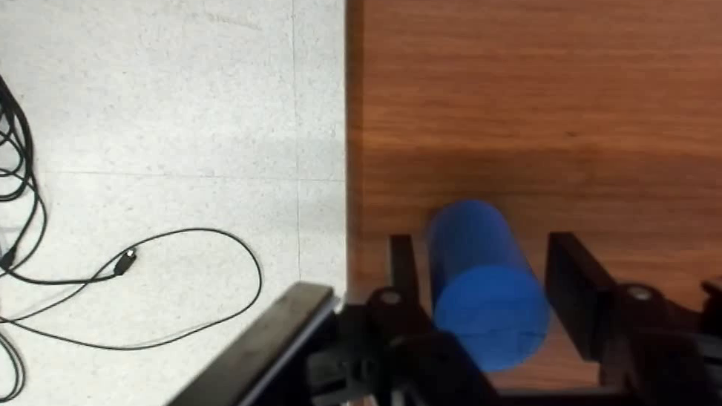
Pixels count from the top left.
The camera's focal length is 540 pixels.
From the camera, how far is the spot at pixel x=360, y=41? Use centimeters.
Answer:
Around 18.3cm
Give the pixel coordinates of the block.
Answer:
x=490, y=317
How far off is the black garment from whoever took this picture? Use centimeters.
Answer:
No black garment in view, so I can't say.
